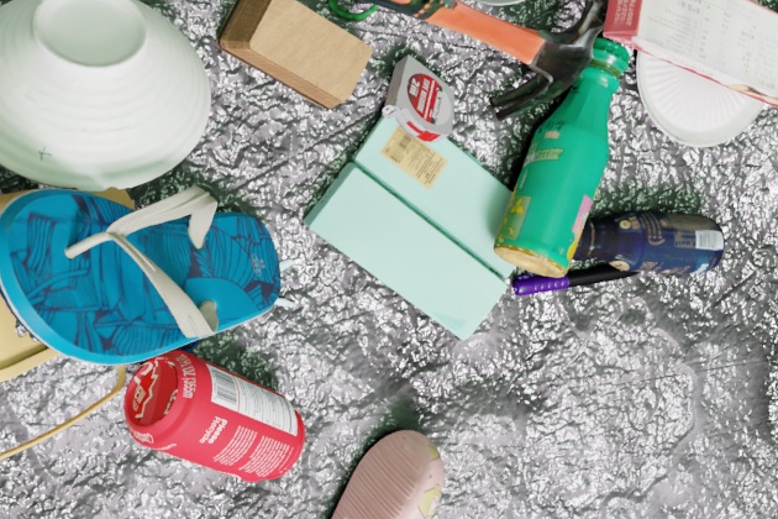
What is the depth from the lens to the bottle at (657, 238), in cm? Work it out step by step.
Edge pixels: (580, 237), (724, 248)
True size across the line of sight ≈ 13.2 cm
Apparent size = √((724 − 580)² + (248 − 237)²) = 144 px
Focal length ≈ 1130 px
Depth = focal length × true size / apparent size = 1130 × 13.2 / 144 = 103.6 cm
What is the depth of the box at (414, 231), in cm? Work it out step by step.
Edge pixels: (341, 168), (506, 288)
True size across the line of sight ≈ 17.6 cm
Apparent size = √((506 − 341)² + (288 − 168)²) = 204 px
Depth = focal length × true size / apparent size = 1130 × 17.6 / 204 = 97.5 cm
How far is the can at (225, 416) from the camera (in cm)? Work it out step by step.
Edge pixels: (126, 385), (303, 445)
True size across the line of sight ≈ 14.5 cm
Apparent size = √((303 − 126)² + (445 − 385)²) = 187 px
Depth = focal length × true size / apparent size = 1130 × 14.5 / 187 = 87.6 cm
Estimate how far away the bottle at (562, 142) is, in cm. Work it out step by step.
Edge pixels: (610, 39), (525, 270)
True size across the line of sight ≈ 21.3 cm
Apparent size = √((610 − 525)² + (270 − 39)²) = 246 px
Depth = focal length × true size / apparent size = 1130 × 21.3 / 246 = 97.8 cm
